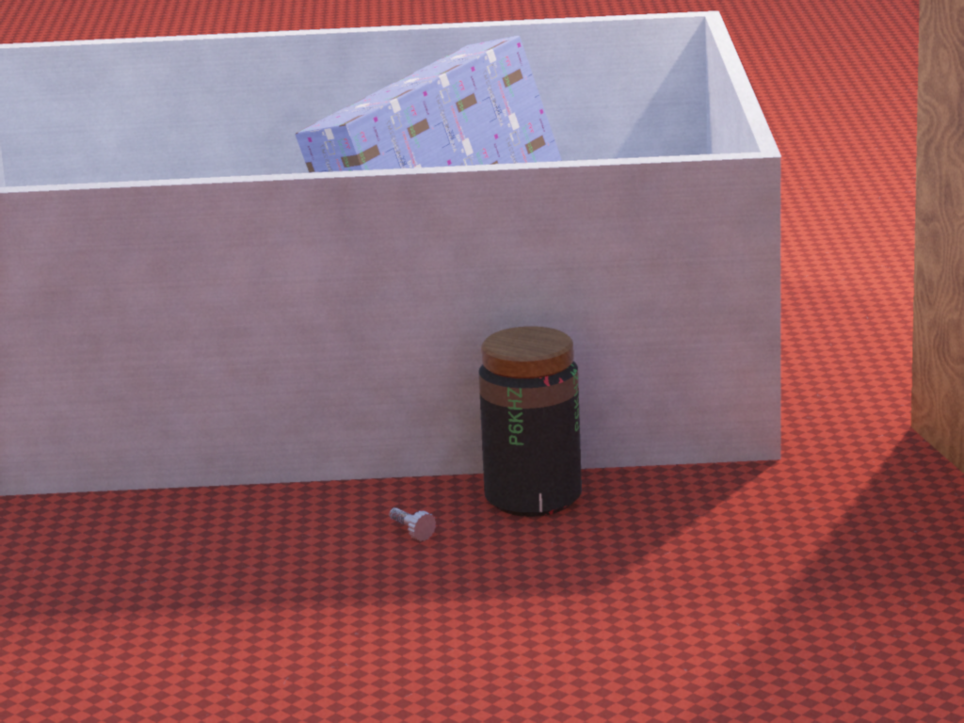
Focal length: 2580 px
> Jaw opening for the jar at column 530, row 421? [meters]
around 0.06m
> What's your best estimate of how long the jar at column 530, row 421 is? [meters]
around 0.13m
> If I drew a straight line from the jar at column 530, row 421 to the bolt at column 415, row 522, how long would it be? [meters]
around 0.10m
